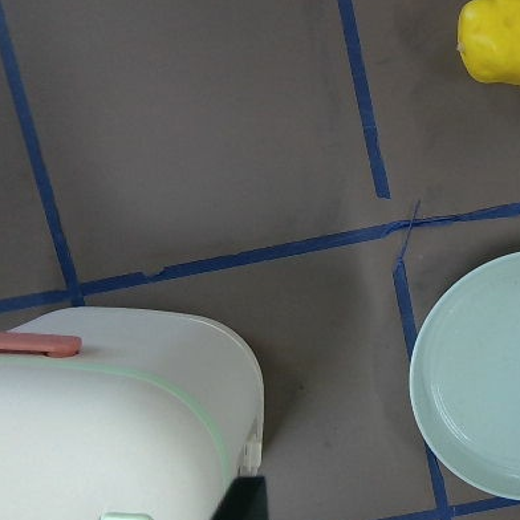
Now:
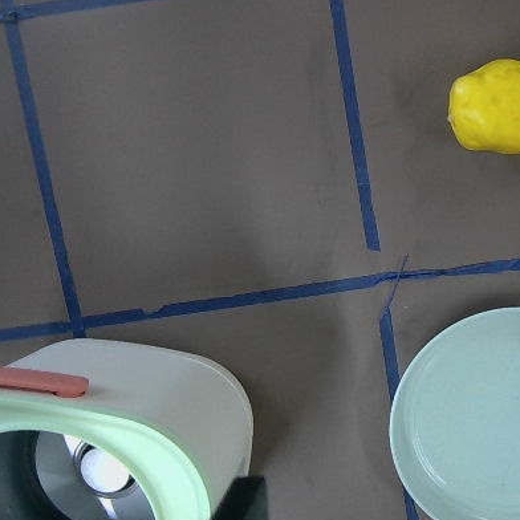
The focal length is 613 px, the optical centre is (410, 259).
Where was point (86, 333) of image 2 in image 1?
[85, 301]
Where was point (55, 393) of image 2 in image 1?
[46, 353]
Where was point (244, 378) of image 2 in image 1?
[254, 340]
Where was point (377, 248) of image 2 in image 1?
[387, 196]
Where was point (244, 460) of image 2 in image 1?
[257, 423]
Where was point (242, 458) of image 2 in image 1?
[254, 420]
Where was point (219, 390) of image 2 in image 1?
[228, 350]
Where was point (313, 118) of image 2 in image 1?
[312, 58]
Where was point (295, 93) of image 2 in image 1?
[291, 32]
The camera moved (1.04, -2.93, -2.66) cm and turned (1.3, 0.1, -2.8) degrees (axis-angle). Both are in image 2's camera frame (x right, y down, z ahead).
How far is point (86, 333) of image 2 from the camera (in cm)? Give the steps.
In image 1: (85, 301)
Lens distortion: small
Corrected for the turn = (85, 301) rotated by (-1.3, -0.1, 2.8) degrees = (81, 299)
Parallax in y = 299 - 333 = -34 px
Pixels from centre = 299 - 259 = 40 px
Depth = (focal length * move down - pixels from centre * move ahead) / parallax = (613 * (-2.93) - 40 * (-2.66)) / (-34) = (-1796.09 - (-106.4)) / (-34) = -1689.69 / (-34) = 49.7 cm
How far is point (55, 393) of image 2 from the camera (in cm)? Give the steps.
In image 1: (46, 353)
Lens distortion: small
Corrected for the turn = (46, 353) rotated by (-1.3, -0.1, 2.8) degrees = (39, 349)
Parallax in y = 349 - 393 = -44 px
Pixels from centre = 349 - 259 = 90 px
Depth = (focal length * move down - pixels from centre * move ahead) / parallax = (613 * (-2.93) - 90 * (-2.66)) / (-44) = (-1796.09 - (-239.4)) / (-44) = -1556.69 / (-44) = 35.4 cm
